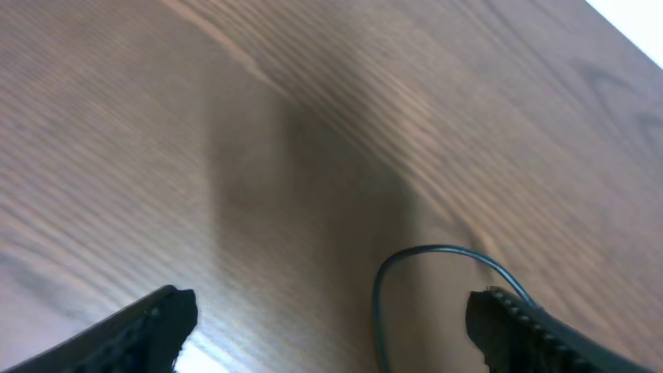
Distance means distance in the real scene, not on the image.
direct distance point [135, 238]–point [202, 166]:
2.5 inches.
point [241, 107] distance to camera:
10.0 inches.
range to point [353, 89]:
11.2 inches.
